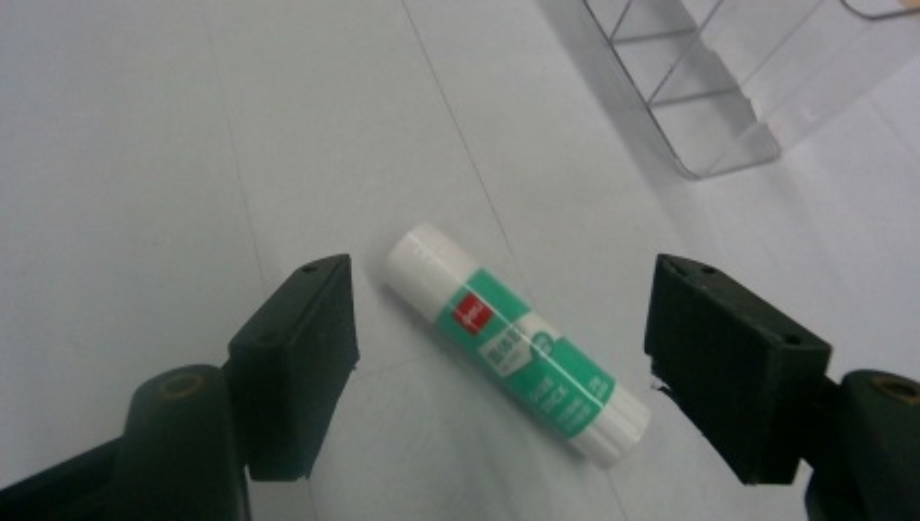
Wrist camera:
The glue stick measures 2.3 cm across.
Relative to the camera, the glue stick sits at a depth of 14.5 cm.
The estimate for the length of the glue stick is 9.6 cm.
